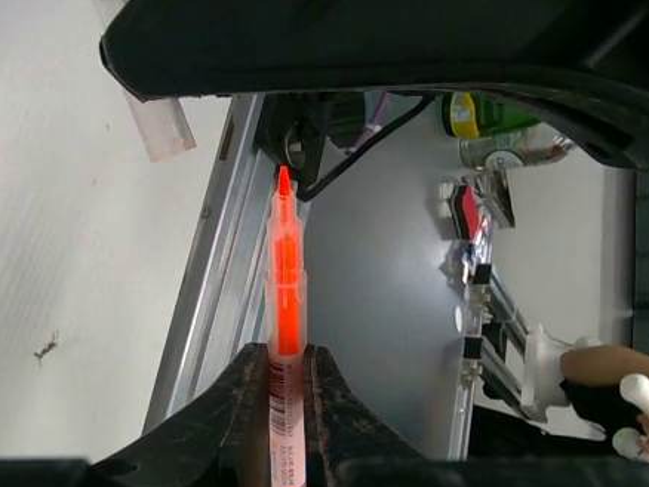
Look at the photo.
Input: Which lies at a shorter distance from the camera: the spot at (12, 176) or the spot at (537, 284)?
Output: spot at (12, 176)
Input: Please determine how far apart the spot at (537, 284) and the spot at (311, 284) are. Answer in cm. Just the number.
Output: 215.3
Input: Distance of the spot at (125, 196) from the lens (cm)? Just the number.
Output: 30.4
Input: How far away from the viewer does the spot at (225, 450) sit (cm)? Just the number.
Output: 7.7
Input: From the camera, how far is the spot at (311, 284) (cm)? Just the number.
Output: 46.3
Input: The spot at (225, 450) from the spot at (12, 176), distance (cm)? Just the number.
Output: 21.9
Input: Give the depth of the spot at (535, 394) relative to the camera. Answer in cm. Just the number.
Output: 100.6
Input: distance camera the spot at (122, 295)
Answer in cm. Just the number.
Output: 29.9
